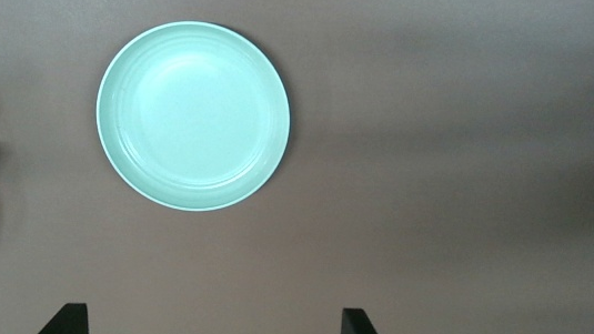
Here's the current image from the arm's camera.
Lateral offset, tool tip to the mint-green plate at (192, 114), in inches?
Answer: 1.7 in to the left, more or less.
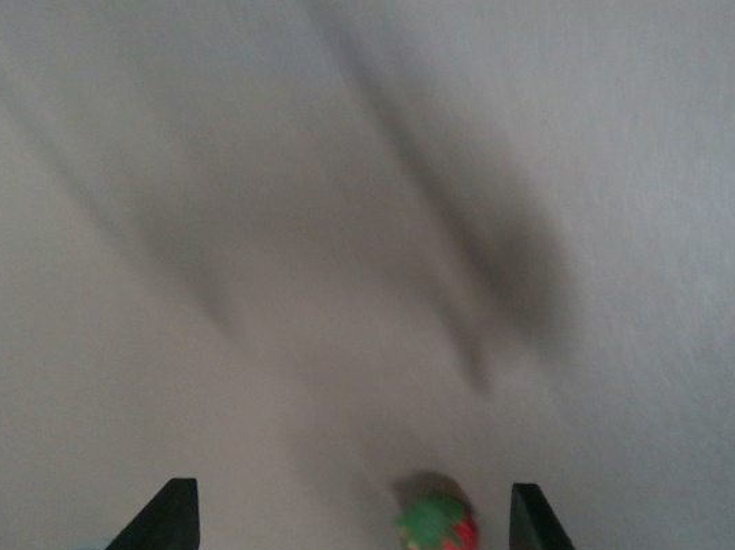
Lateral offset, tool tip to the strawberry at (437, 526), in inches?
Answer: 1.1 in to the right, more or less.
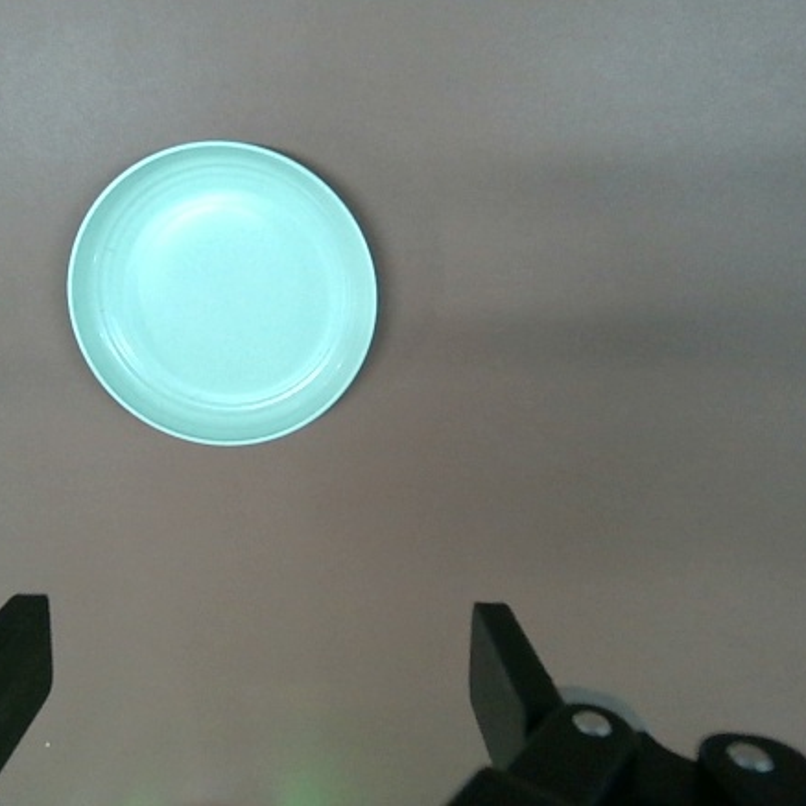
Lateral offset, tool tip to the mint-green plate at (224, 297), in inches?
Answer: 1.8 in to the left, more or less.
